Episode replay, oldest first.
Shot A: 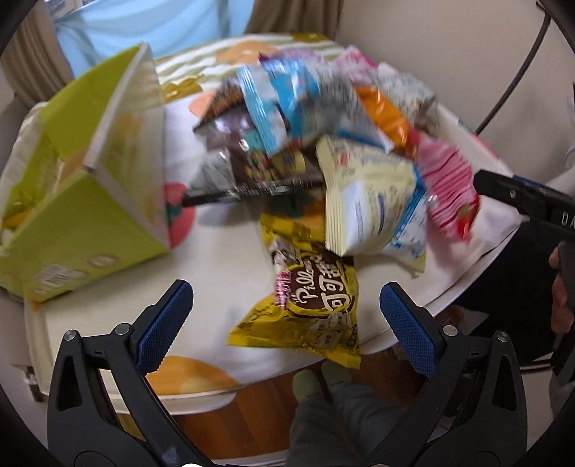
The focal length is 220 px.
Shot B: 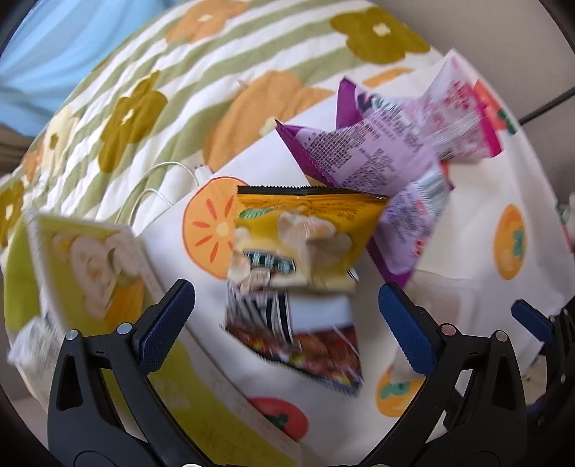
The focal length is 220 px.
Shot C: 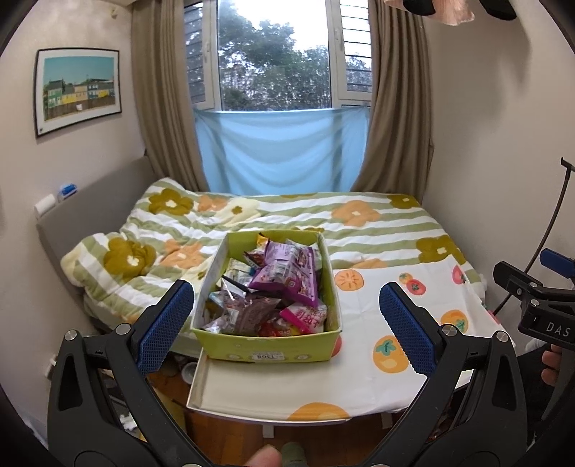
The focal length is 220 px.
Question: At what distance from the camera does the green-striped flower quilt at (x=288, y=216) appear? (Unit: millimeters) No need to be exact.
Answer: Roughly 1403 mm.

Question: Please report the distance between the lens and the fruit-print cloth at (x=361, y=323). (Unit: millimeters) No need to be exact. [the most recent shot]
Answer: Roughly 471 mm.

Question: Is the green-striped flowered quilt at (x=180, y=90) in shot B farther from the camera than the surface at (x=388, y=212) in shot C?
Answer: No.

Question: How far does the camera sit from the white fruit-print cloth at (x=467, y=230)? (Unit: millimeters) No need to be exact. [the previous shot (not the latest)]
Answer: Roughly 172 mm.

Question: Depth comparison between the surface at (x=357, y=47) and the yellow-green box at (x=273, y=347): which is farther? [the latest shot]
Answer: The surface at (x=357, y=47).

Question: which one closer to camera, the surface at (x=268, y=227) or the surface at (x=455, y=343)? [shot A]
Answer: The surface at (x=455, y=343).

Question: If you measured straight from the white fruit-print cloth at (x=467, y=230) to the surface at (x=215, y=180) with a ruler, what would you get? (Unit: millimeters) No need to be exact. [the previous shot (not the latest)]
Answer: Roughly 264 mm.

